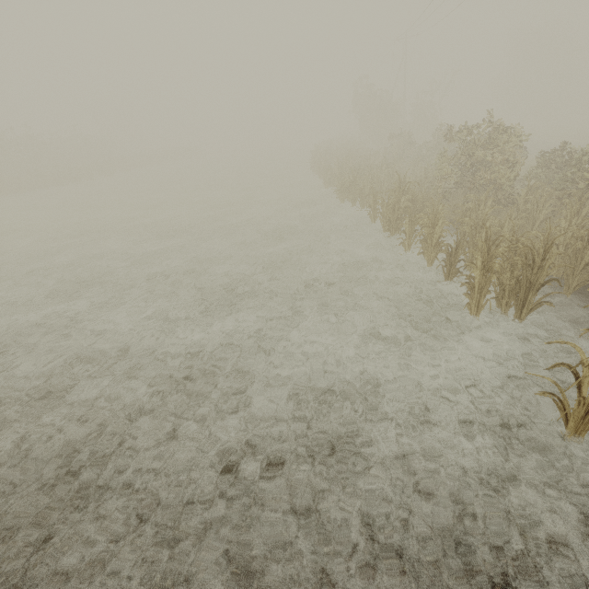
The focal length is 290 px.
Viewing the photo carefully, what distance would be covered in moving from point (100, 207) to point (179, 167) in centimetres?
2609

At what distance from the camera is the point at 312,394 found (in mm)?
4914

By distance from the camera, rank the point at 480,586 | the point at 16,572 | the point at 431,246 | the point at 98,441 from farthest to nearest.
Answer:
the point at 431,246 → the point at 98,441 → the point at 16,572 → the point at 480,586

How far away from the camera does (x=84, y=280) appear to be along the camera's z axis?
31.7 ft

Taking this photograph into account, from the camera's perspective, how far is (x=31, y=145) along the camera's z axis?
34.6 m

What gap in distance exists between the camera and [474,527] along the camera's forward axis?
3191 millimetres

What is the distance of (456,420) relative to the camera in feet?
14.2

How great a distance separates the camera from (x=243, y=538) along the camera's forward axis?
324cm

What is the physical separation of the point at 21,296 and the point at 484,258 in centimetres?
1235

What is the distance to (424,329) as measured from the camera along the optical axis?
6207mm

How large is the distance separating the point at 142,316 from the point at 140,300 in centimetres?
92

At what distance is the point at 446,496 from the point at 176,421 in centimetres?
385

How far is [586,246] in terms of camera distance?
6.04 metres

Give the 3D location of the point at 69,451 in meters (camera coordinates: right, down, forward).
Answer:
(-3.30, 2.30, 4.32)

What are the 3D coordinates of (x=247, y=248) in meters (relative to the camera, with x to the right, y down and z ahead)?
(-1.80, -1.73, 11.16)

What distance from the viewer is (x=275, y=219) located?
14.5m

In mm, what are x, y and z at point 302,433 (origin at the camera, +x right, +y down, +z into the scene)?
(114, 2026, 4309)

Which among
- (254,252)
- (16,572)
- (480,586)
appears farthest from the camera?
(254,252)

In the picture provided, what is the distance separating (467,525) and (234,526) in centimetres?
257

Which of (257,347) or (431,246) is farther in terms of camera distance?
(431,246)

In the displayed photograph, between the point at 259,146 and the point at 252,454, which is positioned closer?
the point at 252,454

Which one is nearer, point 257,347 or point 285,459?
point 285,459
